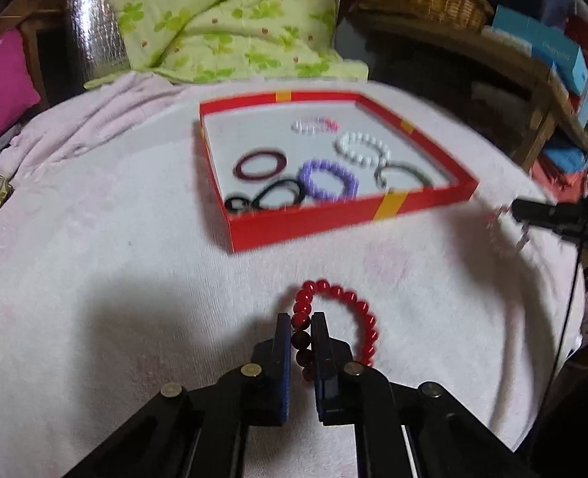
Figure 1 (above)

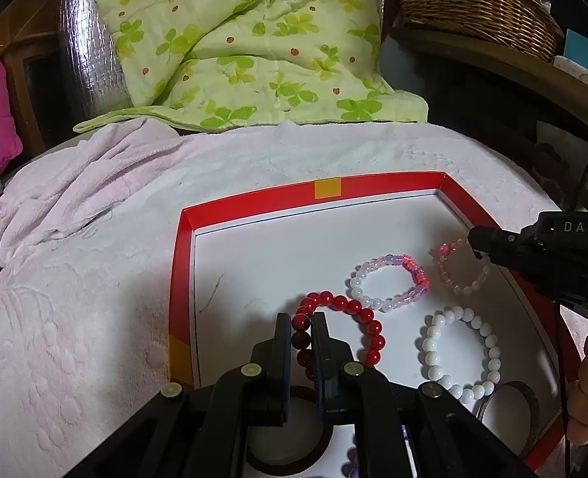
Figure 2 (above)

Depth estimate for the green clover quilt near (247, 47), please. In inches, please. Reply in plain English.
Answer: I'd estimate 18.8 in.
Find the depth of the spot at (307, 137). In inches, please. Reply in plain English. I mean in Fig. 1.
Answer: It's roughly 11.1 in from the lens.
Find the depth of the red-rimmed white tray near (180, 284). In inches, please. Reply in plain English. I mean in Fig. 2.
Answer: Close to 6.1 in.
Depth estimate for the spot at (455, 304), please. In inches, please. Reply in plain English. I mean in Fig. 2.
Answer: It's about 6.0 in away.
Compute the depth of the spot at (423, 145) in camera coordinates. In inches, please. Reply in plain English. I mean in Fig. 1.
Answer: The spot at (423, 145) sits about 11.4 in away.
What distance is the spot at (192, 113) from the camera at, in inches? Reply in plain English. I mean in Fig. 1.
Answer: The spot at (192, 113) sits about 14.6 in away.
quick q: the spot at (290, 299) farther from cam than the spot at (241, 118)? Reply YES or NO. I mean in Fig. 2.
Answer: NO
